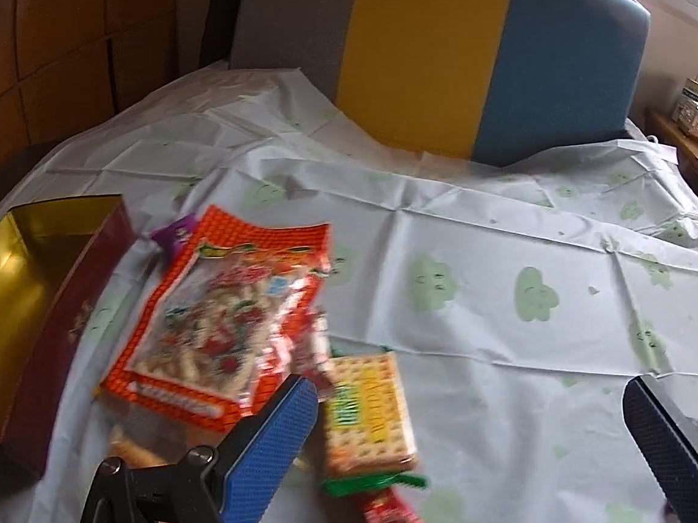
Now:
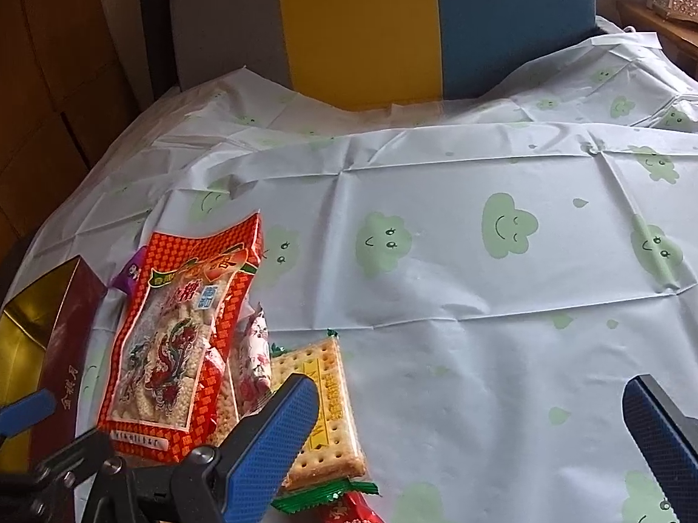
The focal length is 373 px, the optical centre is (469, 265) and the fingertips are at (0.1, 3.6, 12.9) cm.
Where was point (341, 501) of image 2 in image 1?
[384, 492]
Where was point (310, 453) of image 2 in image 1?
[370, 445]
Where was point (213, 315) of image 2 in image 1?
[281, 304]
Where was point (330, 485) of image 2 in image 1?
[383, 475]
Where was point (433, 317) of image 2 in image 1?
[469, 356]
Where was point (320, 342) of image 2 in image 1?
[377, 355]
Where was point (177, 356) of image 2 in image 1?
[241, 332]
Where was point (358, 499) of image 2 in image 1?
[398, 492]
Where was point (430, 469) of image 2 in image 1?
[456, 477]
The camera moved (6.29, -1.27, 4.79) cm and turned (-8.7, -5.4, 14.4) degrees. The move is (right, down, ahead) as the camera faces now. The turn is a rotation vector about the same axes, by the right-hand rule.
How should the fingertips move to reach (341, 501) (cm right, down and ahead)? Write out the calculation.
In image 1: (384, 492)
Lens distortion: too large to triangulate
Estimated depth: about 15.0 cm
Right of the camera: about -6.3 cm
Down from the camera: about 11.7 cm
From the fingertips = (right, down, depth) - fingertips = (-6.3, 11.7, 15.0) - (0.1, 3.6, 12.9) = (-6.4, 8.1, 2.1) cm
Between the fingers? no
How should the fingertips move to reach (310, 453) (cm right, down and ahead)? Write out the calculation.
In image 1: (370, 445)
Lens distortion: too large to triangulate
Estimated depth: about 15.1 cm
Right of the camera: about -7.6 cm
Down from the camera: about 9.0 cm
From the fingertips = (right, down, depth) - fingertips = (-7.6, 9.0, 15.1) - (0.1, 3.6, 12.9) = (-7.7, 5.4, 2.2) cm
Between the fingers? no
